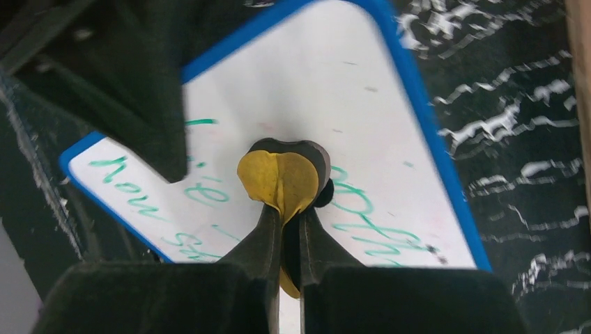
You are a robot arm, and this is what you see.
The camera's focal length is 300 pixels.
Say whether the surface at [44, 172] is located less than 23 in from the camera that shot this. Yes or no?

yes

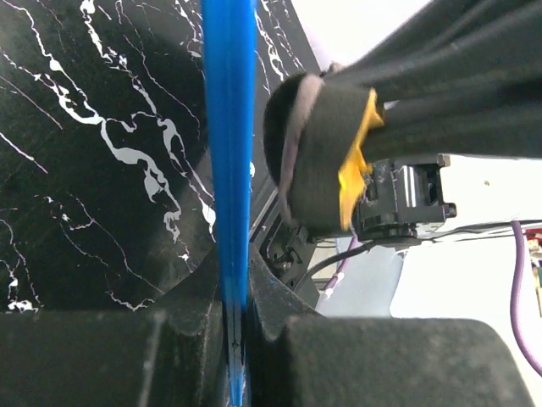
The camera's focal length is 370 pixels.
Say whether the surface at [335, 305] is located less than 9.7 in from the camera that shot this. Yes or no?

no

